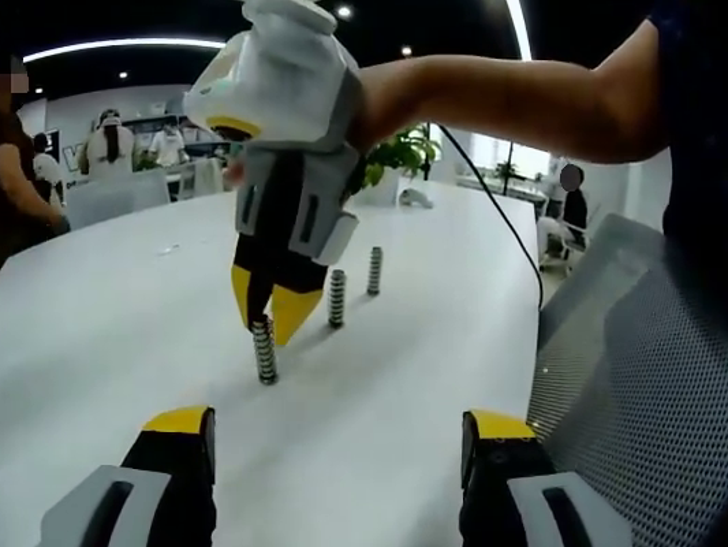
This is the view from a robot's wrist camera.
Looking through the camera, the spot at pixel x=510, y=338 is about 28.1 cm away.
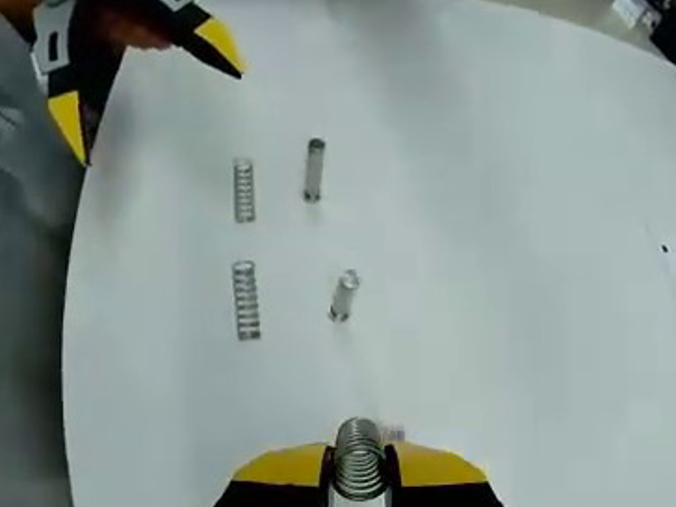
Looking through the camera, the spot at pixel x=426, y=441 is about 22.6 cm away.
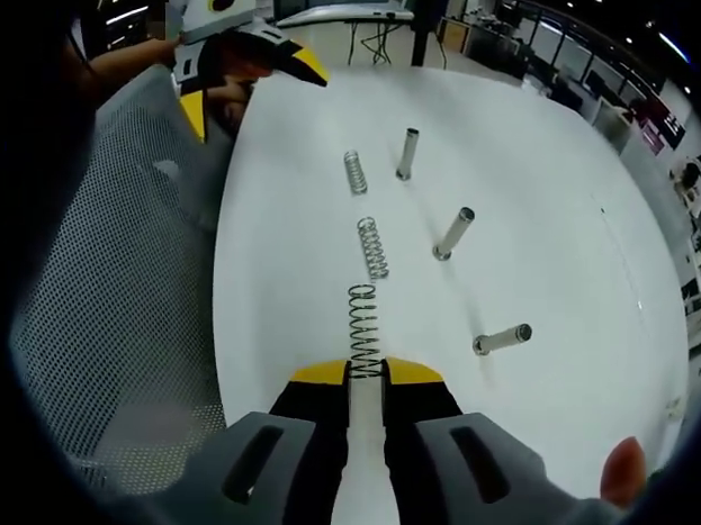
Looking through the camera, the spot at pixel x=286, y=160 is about 25.7 cm away.
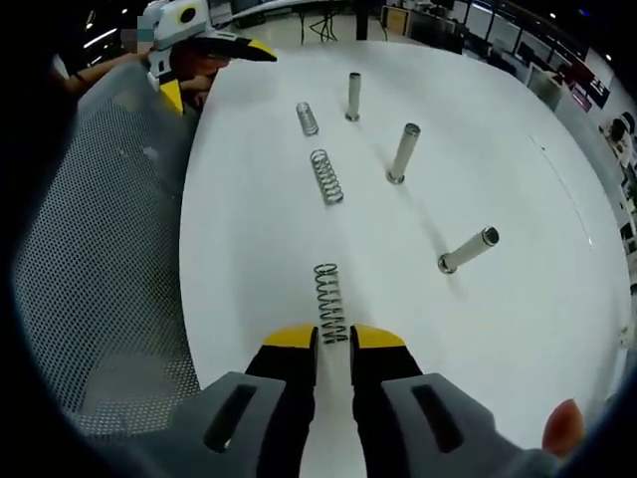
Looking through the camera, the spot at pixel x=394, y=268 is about 14.3 cm away.
